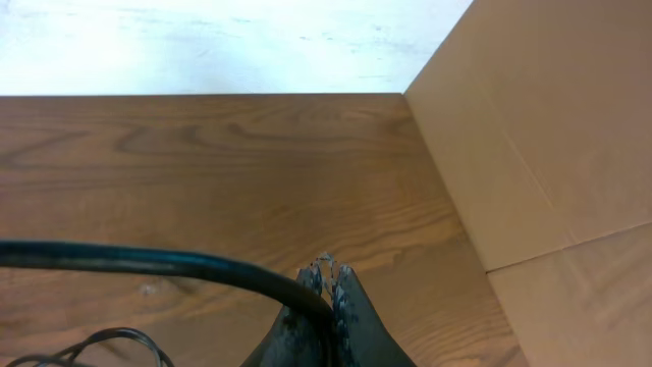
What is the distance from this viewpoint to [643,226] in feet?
1.28

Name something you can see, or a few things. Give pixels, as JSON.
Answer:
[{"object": "long black cable", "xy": [153, 262]}]

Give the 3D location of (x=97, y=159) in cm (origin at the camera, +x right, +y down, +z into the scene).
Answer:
(-31.7, -3.1, 46.1)

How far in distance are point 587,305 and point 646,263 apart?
97mm

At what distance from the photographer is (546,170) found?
1.579ft

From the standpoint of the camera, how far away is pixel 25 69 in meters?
0.43

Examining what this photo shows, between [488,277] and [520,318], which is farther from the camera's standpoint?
[488,277]

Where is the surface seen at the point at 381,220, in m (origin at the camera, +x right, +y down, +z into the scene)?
(0.102, 0.067, 0.572)

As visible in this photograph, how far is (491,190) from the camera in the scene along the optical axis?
0.57m

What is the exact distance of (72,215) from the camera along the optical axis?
420 millimetres

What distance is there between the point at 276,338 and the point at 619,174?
507 millimetres

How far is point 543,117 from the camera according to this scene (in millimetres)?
475

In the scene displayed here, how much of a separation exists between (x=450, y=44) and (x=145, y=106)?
1.788 feet

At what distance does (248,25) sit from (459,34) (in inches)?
14.77

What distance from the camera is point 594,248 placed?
437mm

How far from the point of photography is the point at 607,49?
15.72 inches

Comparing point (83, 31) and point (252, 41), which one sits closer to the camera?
point (83, 31)
